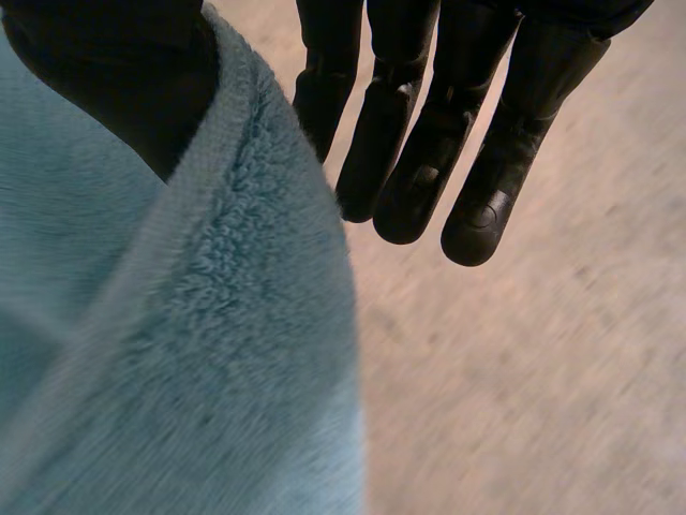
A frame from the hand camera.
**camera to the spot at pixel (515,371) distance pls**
The camera is 59.1 centimetres from the spot at pixel (515,371).

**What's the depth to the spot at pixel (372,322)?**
Maybe 59.8 centimetres.

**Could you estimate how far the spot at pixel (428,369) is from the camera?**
58.6 centimetres or so.

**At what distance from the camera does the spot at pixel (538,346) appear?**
The camera is 60.3 centimetres from the spot at pixel (538,346).

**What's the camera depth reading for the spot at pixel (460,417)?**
Depth: 57.1 centimetres.

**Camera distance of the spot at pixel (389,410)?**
It's 56.7 centimetres away.

